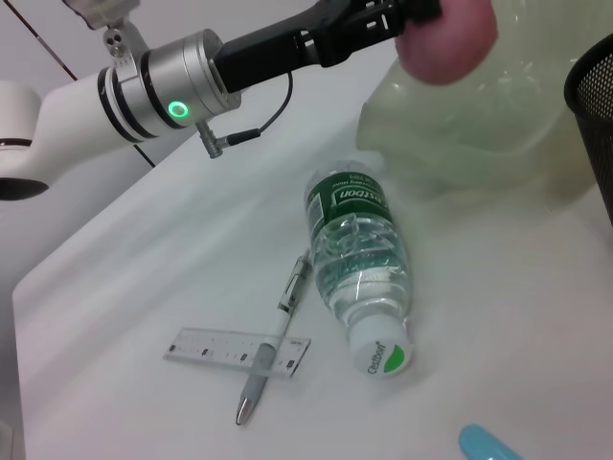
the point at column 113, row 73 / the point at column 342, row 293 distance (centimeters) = 22
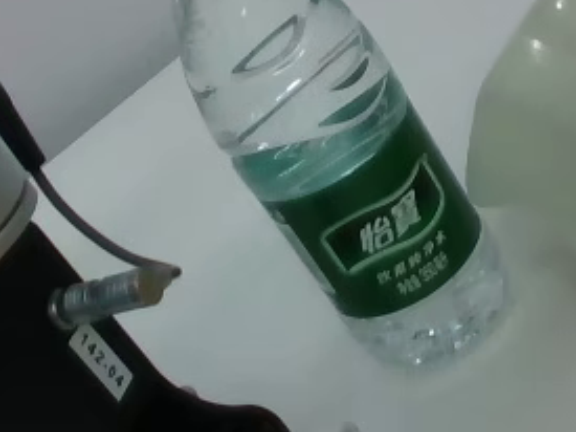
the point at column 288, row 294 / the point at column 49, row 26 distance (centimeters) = 35
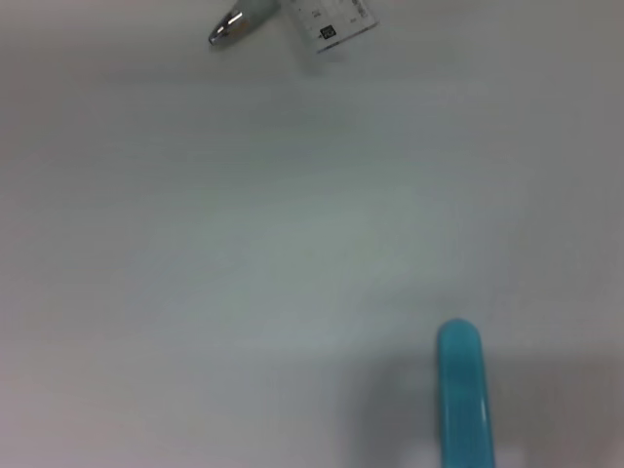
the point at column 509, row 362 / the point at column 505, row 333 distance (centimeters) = 1
